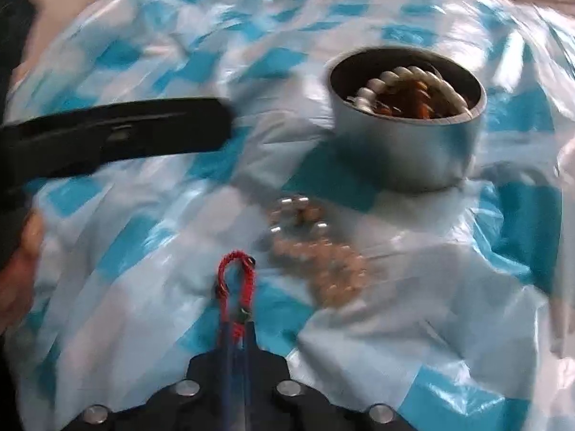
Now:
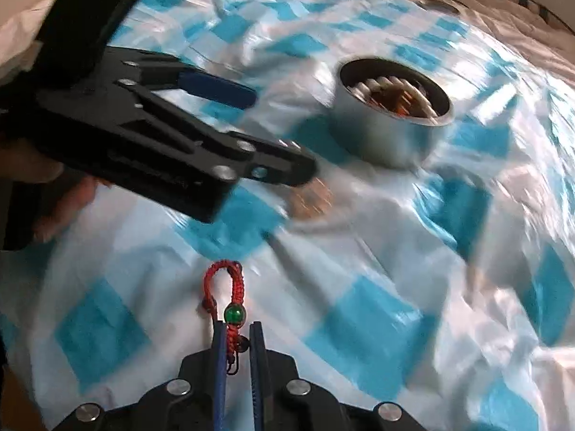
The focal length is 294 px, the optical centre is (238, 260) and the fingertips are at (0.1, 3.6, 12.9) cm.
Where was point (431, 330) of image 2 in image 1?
[519, 423]
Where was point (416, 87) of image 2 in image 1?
[431, 72]
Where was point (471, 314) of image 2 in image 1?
[562, 374]
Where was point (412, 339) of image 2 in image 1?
out of view
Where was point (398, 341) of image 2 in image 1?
out of view
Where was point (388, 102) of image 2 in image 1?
[402, 100]
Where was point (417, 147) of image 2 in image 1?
[456, 153]
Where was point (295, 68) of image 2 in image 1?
[279, 92]
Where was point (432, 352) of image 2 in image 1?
out of view
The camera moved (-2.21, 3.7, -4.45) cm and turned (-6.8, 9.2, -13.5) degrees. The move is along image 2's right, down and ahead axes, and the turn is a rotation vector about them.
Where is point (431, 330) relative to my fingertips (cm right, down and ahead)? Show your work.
In image 1: (519, 423)
Lens distortion: too large to triangulate
Depth ~ 12.2 cm
Right of the camera ~ 9.8 cm
Down from the camera ~ 3.6 cm
From the fingertips = (right, down, depth) - fingertips = (9.8, 3.6, 12.2) - (0.1, 3.6, 12.9) = (9.7, 0.0, -0.7) cm
Would the fingertips close on that exact spot? no
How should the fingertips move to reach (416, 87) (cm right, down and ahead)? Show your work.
In image 1: (431, 72)
Lens distortion: too large to triangulate
Depth ~ 18.3 cm
Right of the camera ~ 15.2 cm
Down from the camera ~ -14.7 cm
From the fingertips = (right, down, depth) - fingertips = (15.2, -14.7, 18.3) - (0.1, 3.6, 12.9) = (15.1, -18.3, 5.4) cm
Would the fingertips close on that exact spot? no
